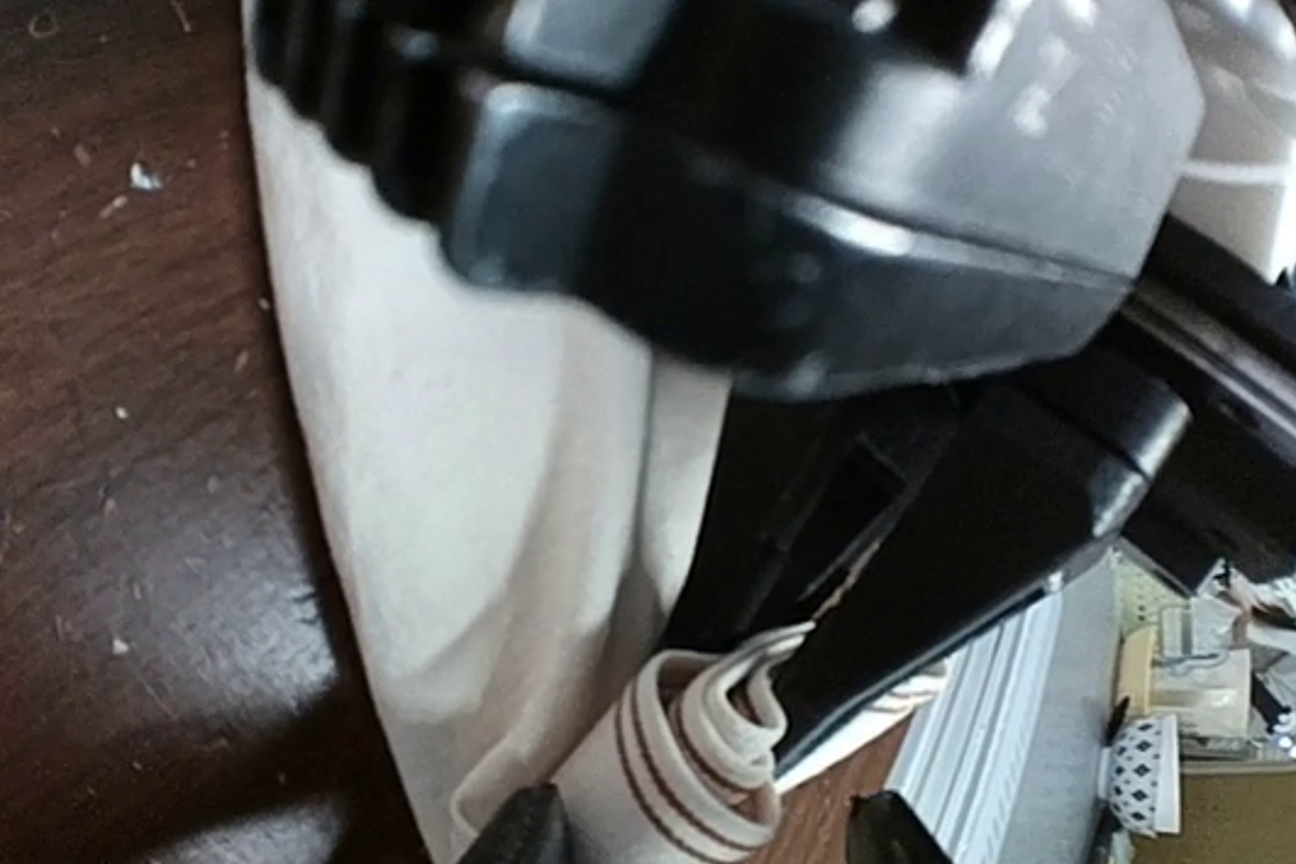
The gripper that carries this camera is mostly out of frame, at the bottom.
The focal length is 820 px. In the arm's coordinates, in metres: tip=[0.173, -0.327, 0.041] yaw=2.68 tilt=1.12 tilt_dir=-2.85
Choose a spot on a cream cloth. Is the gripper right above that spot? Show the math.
Cream cloth: at (513, 457)
Going straight down, the gripper lands at: (715, 827)
Gap right in the picture: about -0.012 m
Gap up in the picture: about 0.048 m
Picture right, in the arm's axes = (cos(yaw), sin(yaw)) = (cos(2.68), sin(2.68)) = (-0.895, 0.445)
Picture up, in the arm's axes = (-sin(yaw), cos(yaw)) = (-0.445, -0.895)
Move = gap right * picture right + gap up * picture up = -0.012 * (-0.895, 0.445) + 0.048 * (-0.445, -0.895) = (-0.011, -0.048) m
New position = tip + move = (0.173, -0.327) + (-0.011, -0.048) = (0.162, -0.375) m
Length of the move = sqrt((-0.011)^2 + (-0.048)^2) = 0.049 m
Lined up (within 0.02 m)? 0.049 >= 0.02, so no
